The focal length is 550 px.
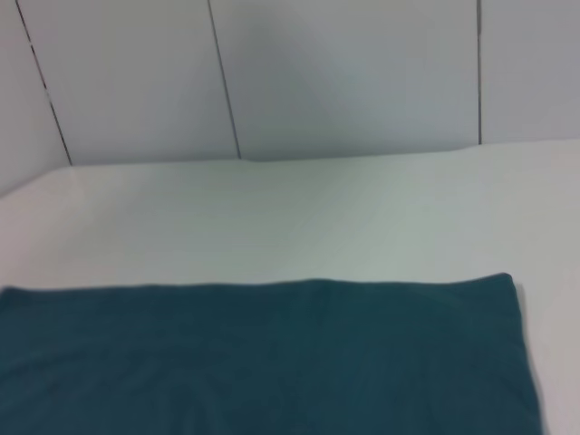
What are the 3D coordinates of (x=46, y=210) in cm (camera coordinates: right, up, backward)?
(-38.8, 1.4, -86.4)

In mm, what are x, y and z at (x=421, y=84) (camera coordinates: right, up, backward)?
(183, 196, -799)

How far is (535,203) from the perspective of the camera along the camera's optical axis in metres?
0.618

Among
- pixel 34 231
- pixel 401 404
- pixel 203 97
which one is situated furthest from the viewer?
pixel 203 97

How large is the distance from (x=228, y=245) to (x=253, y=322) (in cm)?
17.0

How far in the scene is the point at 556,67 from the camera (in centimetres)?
73.6

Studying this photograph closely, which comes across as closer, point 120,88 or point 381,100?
point 381,100

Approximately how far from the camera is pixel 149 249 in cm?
67.2

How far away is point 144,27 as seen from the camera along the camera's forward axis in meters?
0.910

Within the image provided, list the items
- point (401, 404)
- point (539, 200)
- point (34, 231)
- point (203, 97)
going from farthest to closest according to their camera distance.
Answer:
point (203, 97) → point (34, 231) → point (539, 200) → point (401, 404)

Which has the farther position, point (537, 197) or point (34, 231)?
point (34, 231)

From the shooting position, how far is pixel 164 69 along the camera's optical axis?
3.053ft

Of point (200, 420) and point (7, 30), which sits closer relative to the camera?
point (200, 420)

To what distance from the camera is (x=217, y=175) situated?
88.8cm

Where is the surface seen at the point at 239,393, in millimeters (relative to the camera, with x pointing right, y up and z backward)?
(-42, -130, -413)

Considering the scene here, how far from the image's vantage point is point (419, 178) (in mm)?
739

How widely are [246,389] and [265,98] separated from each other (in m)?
0.571

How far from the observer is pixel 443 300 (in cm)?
47.5

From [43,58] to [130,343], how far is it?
73.0 cm

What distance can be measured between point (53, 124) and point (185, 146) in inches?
11.36

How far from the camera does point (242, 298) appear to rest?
0.532m

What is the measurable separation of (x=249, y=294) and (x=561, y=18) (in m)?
0.538

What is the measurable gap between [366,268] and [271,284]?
0.096 m
